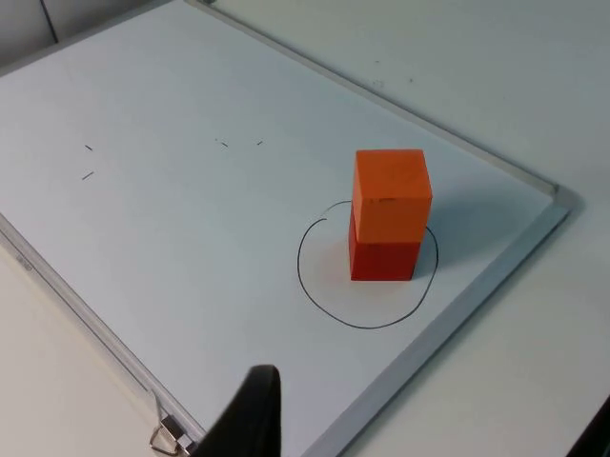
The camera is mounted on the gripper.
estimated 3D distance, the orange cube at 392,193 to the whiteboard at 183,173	24.8 centimeters
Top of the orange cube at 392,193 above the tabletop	10.8 centimeters
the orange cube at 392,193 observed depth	40.8 centimeters
